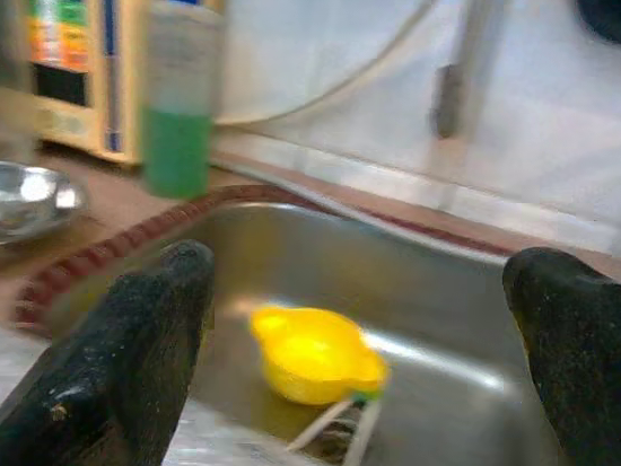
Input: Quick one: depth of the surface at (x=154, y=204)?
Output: Relative to the camera, the surface at (x=154, y=204) sits at a depth of 16.3 in.
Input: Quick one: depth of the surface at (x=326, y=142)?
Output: Relative to the camera, the surface at (x=326, y=142) sits at a depth of 21.6 in.
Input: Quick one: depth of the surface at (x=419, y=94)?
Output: Relative to the camera, the surface at (x=419, y=94) sits at a depth of 19.6 in.
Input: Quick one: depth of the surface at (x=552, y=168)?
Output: Relative to the camera, the surface at (x=552, y=168) sits at a depth of 19.0 in.
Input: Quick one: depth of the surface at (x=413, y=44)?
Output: Relative to the camera, the surface at (x=413, y=44) sits at a depth of 19.0 in.
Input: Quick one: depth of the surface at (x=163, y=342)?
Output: Relative to the camera, the surface at (x=163, y=342) sits at a depth of 2.9 in.
